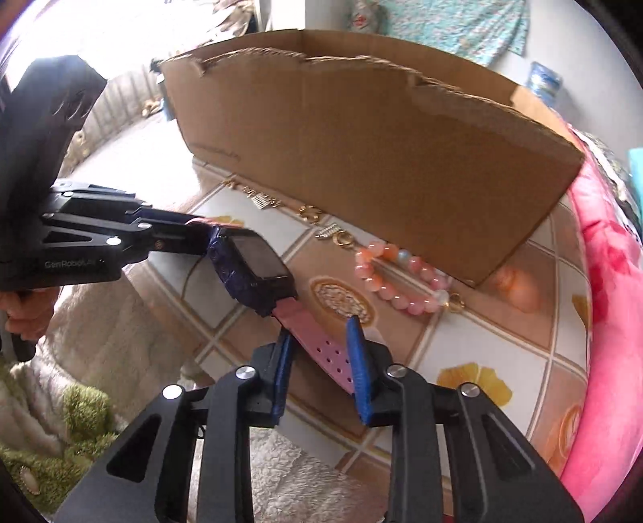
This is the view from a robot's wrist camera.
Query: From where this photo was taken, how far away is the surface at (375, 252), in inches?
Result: 6 in.
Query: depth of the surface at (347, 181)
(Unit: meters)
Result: 0.14 m.
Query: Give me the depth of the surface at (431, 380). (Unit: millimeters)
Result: 114 mm.
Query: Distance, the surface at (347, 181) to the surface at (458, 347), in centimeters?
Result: 12 cm.
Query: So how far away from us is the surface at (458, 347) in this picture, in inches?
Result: 5 in.
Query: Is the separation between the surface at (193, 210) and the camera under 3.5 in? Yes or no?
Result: No.
